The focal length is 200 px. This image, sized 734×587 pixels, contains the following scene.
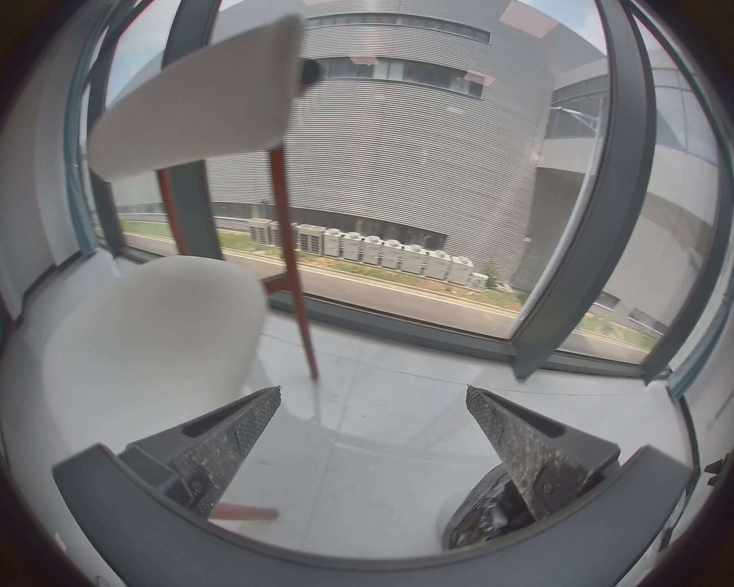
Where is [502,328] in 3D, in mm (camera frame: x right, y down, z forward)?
(555, 141, 717)

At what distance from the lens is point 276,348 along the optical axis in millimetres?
660

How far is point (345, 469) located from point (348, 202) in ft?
2.445

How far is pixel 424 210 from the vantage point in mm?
540

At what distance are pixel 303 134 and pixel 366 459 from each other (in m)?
0.920

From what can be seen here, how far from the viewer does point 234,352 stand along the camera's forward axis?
0.615 feet

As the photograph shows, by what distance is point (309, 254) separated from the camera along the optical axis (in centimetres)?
70.4

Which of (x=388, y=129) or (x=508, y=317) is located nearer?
(x=388, y=129)

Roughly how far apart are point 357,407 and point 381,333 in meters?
0.291

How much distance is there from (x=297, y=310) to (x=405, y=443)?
0.468m

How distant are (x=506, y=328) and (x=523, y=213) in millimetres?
466

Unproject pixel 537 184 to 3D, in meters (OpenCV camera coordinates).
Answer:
(0.491, -0.317, 0.414)

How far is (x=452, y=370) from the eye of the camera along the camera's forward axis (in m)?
0.677

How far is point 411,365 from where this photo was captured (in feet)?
2.240

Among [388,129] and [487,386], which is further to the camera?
[487,386]

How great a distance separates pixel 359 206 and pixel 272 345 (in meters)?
0.561

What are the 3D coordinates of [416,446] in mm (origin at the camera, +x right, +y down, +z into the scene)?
(140, 428, 467)

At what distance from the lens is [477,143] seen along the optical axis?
1.319ft

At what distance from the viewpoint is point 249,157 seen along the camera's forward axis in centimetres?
53.4

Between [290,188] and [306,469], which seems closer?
[306,469]

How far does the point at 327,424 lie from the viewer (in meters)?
0.492
